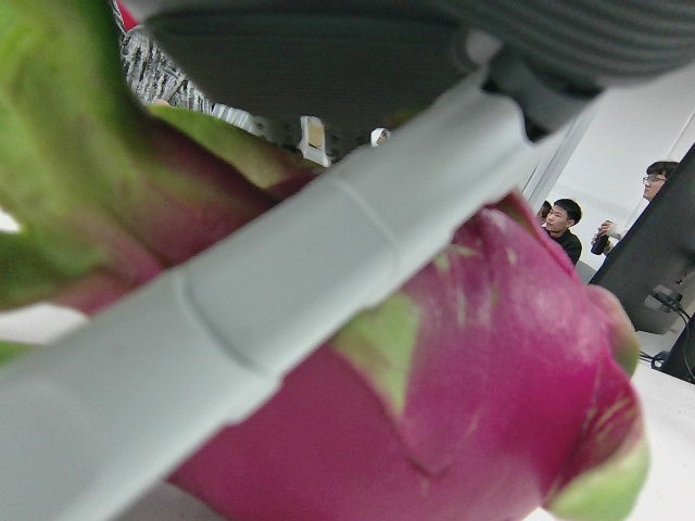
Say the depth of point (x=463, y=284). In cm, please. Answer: 9.3 centimeters
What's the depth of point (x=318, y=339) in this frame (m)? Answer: 0.067 meters
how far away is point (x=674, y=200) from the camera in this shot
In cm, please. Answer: 73.1 centimeters
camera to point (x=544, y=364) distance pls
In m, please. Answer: 0.097 meters
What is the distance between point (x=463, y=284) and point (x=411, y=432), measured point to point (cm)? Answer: 2.8 centimeters
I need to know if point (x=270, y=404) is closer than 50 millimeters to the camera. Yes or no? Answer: no
